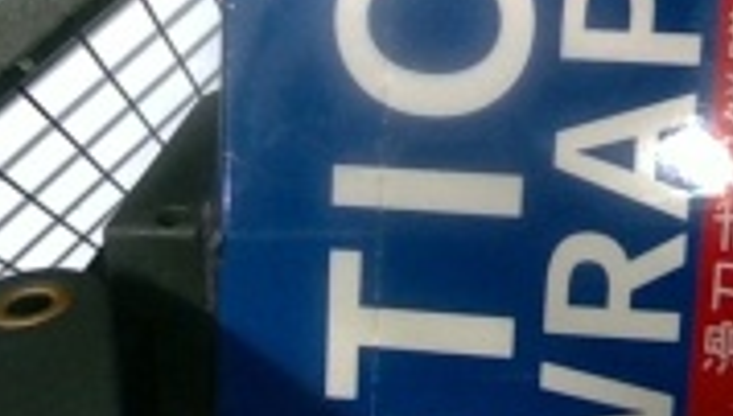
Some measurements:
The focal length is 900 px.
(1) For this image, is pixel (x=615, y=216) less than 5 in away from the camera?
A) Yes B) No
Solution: A)
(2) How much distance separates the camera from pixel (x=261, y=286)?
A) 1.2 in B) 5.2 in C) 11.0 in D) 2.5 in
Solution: D)
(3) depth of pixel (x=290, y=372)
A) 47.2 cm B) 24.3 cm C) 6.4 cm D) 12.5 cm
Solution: C)
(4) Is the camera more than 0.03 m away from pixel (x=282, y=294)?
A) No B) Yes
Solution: B)
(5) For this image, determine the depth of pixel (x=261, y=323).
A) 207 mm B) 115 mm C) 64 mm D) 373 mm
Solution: C)
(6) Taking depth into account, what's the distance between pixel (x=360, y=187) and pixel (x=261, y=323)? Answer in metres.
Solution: 0.012 m.
